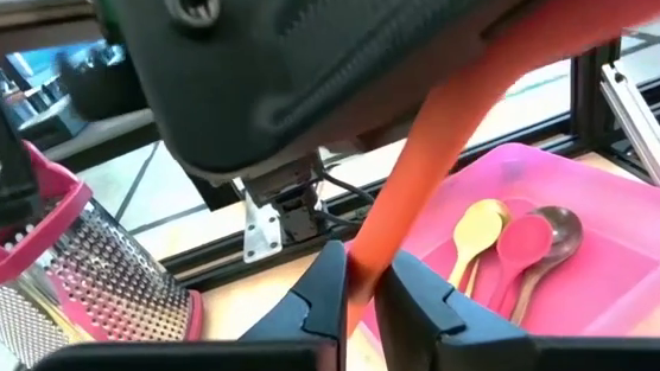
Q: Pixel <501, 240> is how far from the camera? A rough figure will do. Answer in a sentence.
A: It's 370 mm away.
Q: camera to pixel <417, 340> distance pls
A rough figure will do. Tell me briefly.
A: Around 68 mm.
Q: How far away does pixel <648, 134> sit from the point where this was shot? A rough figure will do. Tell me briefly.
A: 391 mm or so.
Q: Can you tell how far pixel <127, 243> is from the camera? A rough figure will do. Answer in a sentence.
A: Its depth is about 358 mm.
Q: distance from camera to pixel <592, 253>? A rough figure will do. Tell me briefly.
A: 342 mm, roughly.
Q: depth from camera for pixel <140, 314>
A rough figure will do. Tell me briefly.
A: Somewhere near 340 mm.
